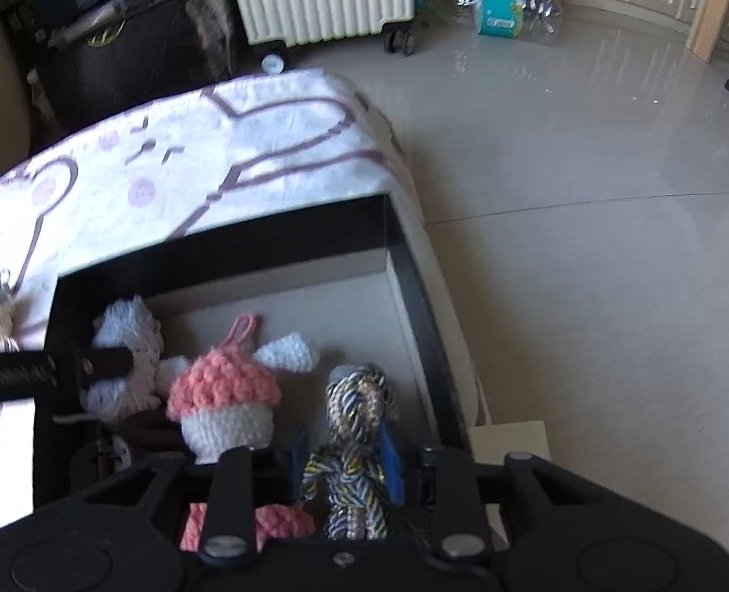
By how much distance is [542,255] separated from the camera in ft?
1.564

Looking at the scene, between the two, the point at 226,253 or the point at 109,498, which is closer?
the point at 109,498

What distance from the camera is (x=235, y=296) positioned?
246 millimetres

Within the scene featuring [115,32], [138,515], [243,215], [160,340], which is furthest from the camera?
[115,32]

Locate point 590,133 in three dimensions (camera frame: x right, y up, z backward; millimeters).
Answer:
(408, 302, -612)

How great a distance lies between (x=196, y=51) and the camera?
63.2cm

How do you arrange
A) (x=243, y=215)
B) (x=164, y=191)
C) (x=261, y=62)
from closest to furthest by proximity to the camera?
(x=243, y=215) < (x=164, y=191) < (x=261, y=62)

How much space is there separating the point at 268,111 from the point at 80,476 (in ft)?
1.169

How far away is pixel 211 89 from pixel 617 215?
0.567 m

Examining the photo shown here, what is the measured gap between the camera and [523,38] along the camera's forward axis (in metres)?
0.794

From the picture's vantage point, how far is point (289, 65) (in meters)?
0.761

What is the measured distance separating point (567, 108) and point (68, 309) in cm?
81.6

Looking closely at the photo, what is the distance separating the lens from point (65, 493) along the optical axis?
0.476ft

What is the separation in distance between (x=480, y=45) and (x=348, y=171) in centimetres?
73.8

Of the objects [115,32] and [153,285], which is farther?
[115,32]

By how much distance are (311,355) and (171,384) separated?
7.9cm

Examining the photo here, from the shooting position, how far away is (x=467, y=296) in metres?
0.452

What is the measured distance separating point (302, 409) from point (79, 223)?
0.959 feet

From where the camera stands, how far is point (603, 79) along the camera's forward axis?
73.2 cm

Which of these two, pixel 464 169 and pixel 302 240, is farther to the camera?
pixel 464 169

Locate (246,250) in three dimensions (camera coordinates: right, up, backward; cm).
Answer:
(-6.5, 2.6, -21.8)

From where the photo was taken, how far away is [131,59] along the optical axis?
584 mm

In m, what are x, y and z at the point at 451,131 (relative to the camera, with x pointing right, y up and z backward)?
(0.142, 0.266, -0.609)
